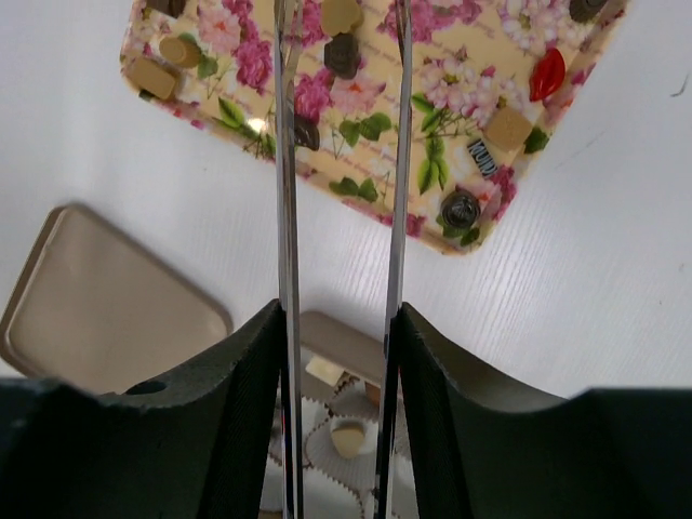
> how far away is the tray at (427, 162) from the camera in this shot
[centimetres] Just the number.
30
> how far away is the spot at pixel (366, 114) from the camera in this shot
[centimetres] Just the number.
30
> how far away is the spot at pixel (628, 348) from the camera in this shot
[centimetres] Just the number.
32
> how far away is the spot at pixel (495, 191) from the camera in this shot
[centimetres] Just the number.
30
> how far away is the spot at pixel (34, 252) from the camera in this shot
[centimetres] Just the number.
37
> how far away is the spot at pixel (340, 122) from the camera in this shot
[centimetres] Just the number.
30
